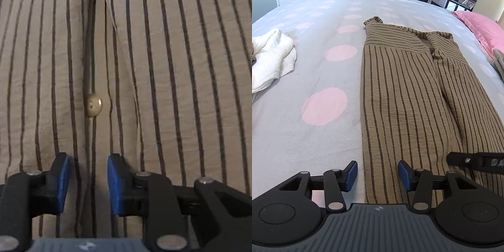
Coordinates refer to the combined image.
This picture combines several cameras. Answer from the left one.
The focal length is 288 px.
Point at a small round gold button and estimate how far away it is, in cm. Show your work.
Pixel: (94, 105)
Endpoints: (94, 93), (94, 117)
Size in pixels = 117 − 93 = 24 px
Real size ≈ 1.2 cm
Depth = focal length × real size ÷ size in pixels = 288 × 1.2 ÷ 24 = 14.4 cm
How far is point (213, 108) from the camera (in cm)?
11.2
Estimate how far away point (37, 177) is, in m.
0.093
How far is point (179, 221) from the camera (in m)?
0.063
